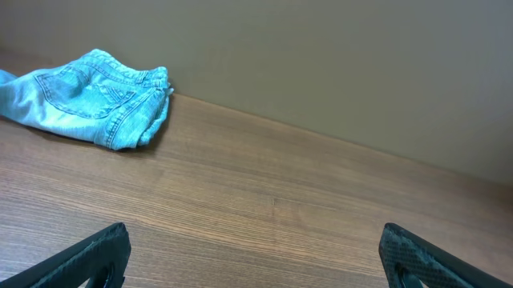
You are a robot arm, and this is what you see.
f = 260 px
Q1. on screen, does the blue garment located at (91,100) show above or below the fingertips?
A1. Above

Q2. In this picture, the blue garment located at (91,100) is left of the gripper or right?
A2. Left

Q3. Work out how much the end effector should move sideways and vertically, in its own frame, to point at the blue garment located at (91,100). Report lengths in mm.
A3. Left by 273 mm, down by 49 mm

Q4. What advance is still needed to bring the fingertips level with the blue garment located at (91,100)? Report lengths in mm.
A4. About 342 mm

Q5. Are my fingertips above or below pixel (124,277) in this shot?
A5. Above

